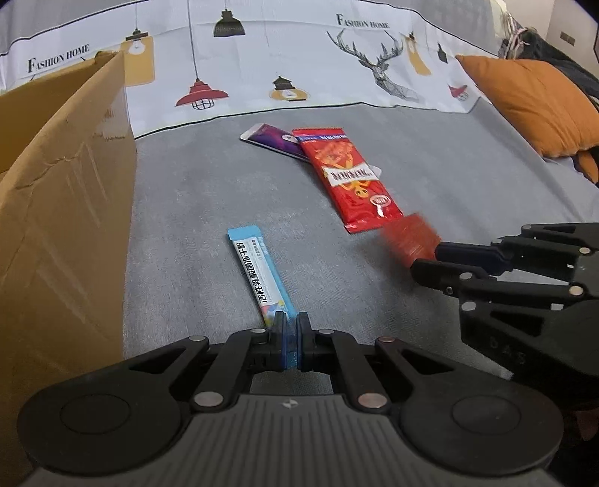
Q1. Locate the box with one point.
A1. (63, 209)

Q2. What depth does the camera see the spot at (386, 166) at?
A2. roughly 29.6 cm

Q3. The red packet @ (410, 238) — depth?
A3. roughly 19.5 cm

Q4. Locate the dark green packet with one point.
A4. I don't see a dark green packet.

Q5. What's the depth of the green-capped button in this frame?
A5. This image doesn't seem to have a green-capped button in it.

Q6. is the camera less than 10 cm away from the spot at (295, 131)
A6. no

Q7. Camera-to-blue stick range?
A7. roughly 18.6 cm

